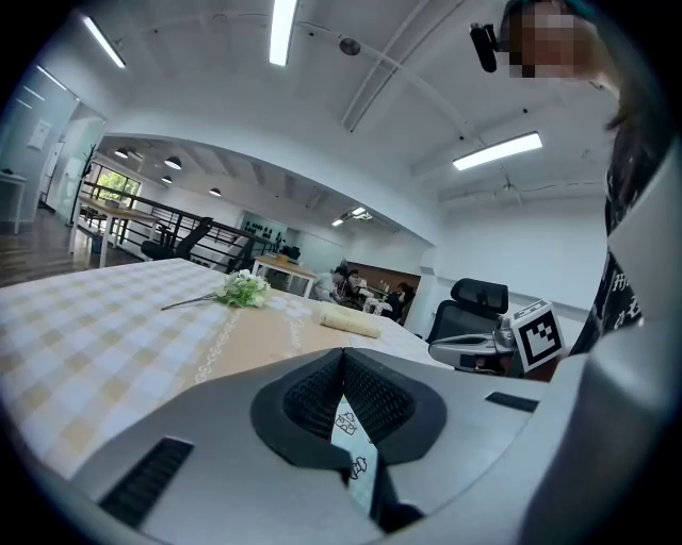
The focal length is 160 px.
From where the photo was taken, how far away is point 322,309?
0.582 metres

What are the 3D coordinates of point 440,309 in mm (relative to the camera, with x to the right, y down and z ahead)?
(715, 276, 1028)

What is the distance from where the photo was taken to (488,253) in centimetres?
231.0

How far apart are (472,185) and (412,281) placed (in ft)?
8.401

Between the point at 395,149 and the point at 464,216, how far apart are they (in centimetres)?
208.6

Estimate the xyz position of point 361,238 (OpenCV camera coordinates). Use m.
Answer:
(0.743, -1.122, 5.550)

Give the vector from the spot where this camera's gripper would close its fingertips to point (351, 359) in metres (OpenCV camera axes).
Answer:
(-0.001, 0.004, -0.014)

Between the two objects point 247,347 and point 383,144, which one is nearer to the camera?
point 247,347

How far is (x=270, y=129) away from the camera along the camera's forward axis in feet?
6.835

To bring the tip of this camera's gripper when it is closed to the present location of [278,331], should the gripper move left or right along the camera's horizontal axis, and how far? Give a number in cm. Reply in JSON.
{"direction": "left", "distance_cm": 16.6}

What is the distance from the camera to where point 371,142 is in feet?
8.769

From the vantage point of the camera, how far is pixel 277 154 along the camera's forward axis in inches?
87.52

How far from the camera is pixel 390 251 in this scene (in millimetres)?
4790

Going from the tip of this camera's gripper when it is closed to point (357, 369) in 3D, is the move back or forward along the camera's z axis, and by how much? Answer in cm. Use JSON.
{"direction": "back", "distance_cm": 2.2}

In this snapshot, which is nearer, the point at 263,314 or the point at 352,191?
the point at 263,314

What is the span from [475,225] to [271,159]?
4.052 m

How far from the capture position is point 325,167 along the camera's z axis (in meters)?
2.506

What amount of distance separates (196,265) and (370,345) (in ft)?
2.636

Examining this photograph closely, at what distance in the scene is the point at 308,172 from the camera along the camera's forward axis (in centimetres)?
243.4

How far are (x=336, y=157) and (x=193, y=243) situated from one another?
264.0cm

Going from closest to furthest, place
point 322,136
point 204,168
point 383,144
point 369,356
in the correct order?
point 369,356
point 322,136
point 383,144
point 204,168

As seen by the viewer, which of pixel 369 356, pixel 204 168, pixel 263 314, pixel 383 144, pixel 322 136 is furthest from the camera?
pixel 204 168

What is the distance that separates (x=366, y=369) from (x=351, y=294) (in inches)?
168.05

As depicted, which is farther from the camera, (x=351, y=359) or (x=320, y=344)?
(x=320, y=344)

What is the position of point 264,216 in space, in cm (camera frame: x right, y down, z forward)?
(-234.3, -168.3, 457.3)

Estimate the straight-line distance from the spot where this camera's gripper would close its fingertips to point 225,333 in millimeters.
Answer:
307

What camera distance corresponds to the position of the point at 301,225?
495.7cm
